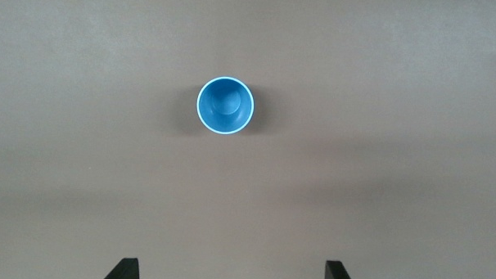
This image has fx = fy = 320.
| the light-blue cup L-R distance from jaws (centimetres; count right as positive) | -3.7 |
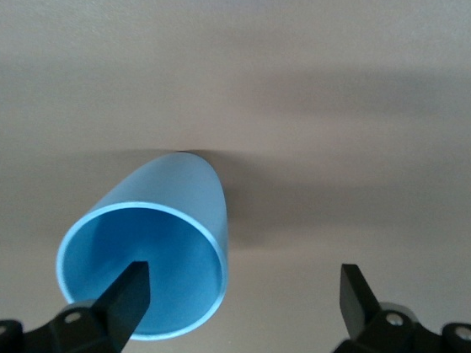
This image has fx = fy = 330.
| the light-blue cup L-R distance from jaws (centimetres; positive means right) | -6.0 |
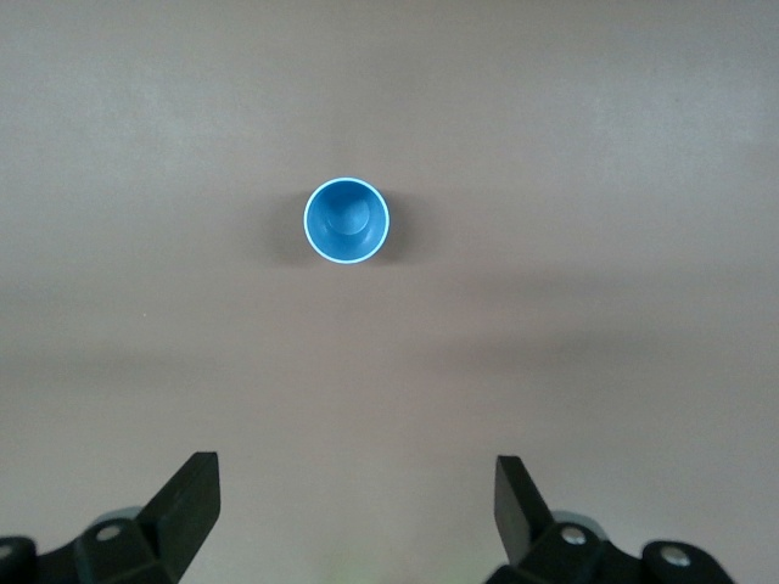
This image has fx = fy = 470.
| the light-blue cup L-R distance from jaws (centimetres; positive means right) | -3.7 |
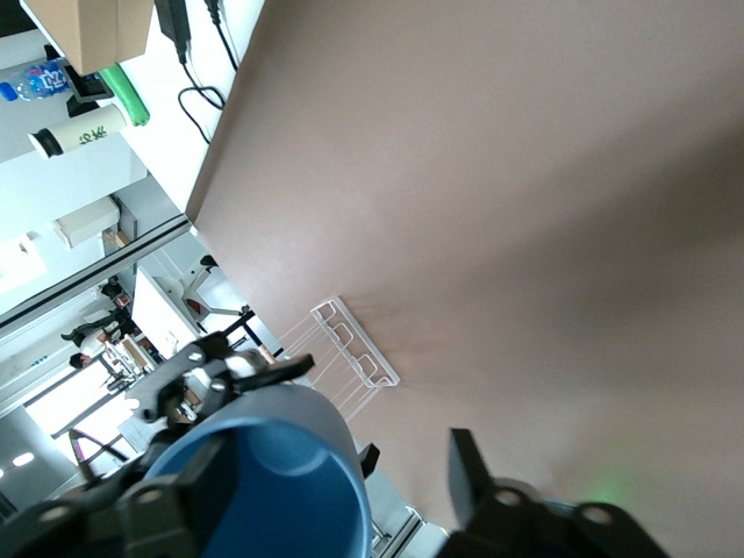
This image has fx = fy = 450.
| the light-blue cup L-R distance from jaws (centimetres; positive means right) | -2.5 |
